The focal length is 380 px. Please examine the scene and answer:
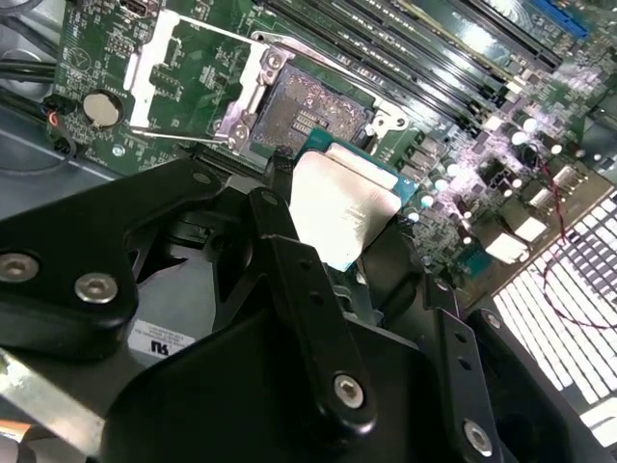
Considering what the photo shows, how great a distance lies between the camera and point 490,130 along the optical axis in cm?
23.2

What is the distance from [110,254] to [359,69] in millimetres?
184

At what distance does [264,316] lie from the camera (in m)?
0.08

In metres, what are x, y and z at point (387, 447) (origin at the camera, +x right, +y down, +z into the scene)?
(0.013, 0.036, 0.063)

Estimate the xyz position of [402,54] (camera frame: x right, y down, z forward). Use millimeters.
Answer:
(52, -95, 207)

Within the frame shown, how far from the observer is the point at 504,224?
9.93 inches

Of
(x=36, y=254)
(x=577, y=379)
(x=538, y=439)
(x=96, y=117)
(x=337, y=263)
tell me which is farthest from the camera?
(x=96, y=117)

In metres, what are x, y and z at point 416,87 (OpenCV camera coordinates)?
(0.063, -0.081, 0.217)

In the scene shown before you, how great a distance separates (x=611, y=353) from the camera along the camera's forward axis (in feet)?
0.59

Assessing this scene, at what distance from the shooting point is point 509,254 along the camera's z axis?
24.9cm

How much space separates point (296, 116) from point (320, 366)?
0.19 m

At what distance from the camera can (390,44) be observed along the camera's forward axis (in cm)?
20.4

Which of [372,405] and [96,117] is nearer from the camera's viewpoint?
[372,405]

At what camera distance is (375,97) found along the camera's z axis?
0.22 m

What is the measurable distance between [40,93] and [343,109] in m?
0.19

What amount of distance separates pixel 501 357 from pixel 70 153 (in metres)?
0.25

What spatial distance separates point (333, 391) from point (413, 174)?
203 millimetres

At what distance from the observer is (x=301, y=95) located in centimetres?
22.0

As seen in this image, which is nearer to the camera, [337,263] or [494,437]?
[494,437]

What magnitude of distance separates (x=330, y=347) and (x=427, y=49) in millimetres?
191

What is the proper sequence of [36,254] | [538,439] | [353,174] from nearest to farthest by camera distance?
1. [36,254]
2. [538,439]
3. [353,174]

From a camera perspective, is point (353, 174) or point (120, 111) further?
point (120, 111)

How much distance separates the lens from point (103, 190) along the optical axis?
0.08 metres
